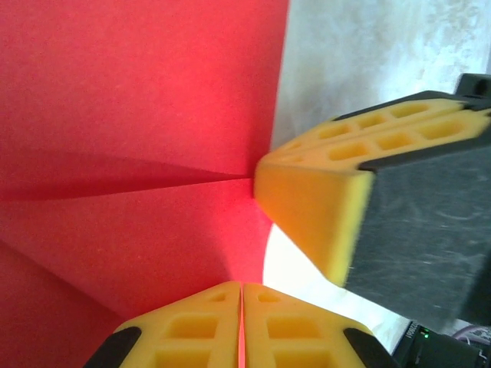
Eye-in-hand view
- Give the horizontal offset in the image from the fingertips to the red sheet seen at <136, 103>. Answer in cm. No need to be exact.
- 3 centimeters left.
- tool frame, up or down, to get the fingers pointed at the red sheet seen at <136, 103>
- Up.
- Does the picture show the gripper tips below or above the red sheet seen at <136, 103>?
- Below.
